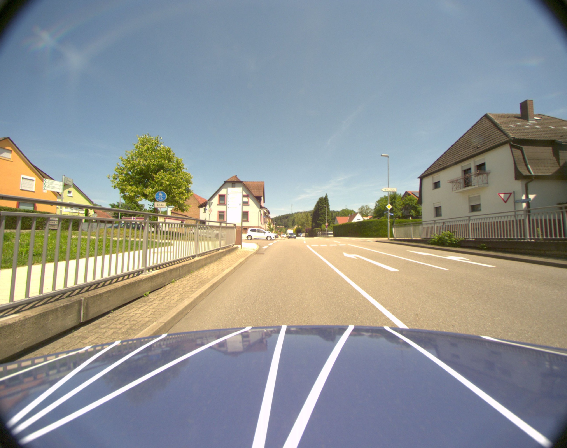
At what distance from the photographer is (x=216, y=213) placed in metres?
33.7

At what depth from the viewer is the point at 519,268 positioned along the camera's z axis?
6.83m

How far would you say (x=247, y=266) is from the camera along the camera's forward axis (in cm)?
851

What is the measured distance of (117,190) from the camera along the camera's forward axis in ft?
50.2

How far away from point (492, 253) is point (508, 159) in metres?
9.31

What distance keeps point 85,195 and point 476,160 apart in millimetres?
65147

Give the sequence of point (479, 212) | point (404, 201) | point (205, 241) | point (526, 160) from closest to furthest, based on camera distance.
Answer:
point (205, 241)
point (526, 160)
point (479, 212)
point (404, 201)

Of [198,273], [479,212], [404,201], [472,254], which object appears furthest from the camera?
[404,201]

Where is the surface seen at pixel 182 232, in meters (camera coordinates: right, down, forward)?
(-2.96, 0.19, 5.76)

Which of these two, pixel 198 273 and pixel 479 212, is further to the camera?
pixel 479 212

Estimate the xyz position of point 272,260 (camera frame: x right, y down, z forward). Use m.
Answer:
(-0.61, 1.68, 9.86)

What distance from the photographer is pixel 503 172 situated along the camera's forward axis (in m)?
14.1

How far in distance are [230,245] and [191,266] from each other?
15.5 ft

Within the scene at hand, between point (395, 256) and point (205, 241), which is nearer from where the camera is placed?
point (205, 241)

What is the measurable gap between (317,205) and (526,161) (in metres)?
58.6

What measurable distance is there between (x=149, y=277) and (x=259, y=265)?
4579 mm

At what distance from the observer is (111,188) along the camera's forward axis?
1399 centimetres

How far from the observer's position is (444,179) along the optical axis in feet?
62.5

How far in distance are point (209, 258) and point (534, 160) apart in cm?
2131

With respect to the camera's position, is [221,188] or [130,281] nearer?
[130,281]

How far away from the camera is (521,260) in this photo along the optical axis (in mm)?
7654

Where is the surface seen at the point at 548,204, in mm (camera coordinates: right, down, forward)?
(17347, -1406, 13094)

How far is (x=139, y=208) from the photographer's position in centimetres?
5161
